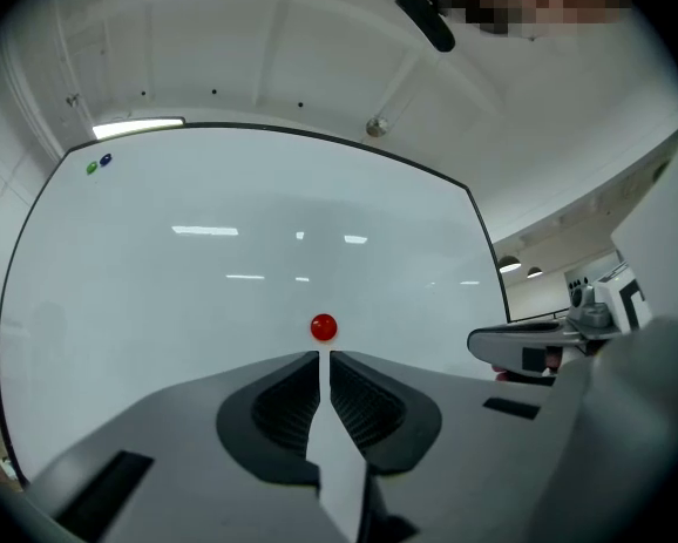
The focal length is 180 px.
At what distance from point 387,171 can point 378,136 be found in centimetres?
139.9

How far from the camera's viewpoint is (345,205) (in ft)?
0.864

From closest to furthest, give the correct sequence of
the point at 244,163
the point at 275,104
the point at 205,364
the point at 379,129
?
the point at 205,364 < the point at 244,163 < the point at 379,129 < the point at 275,104

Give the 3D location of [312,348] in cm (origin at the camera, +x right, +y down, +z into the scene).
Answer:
(-2.8, 8.6, 18.6)

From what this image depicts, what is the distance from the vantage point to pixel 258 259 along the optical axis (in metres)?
0.198

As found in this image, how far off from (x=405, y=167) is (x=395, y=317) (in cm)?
33.8

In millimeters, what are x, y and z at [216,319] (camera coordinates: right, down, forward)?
(-130, 53, 163)

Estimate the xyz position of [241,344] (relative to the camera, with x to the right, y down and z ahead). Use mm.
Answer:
(-102, 78, 164)

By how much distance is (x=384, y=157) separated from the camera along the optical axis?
13.62 inches

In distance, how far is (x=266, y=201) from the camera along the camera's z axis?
0.224 metres

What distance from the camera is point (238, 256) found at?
19.1cm

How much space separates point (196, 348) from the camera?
147 mm

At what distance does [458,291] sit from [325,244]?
0.822 feet

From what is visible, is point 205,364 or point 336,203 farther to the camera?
point 336,203

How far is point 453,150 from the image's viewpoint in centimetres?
215.3

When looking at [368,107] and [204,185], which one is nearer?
[204,185]

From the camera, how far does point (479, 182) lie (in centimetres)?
190.7

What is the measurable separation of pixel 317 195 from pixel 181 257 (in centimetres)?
20.4

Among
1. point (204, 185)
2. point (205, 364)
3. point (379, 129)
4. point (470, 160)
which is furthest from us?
point (470, 160)

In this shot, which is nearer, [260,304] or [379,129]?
[260,304]

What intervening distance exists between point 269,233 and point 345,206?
0.404ft

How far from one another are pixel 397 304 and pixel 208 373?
0.793ft

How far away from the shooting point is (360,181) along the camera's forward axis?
294 millimetres
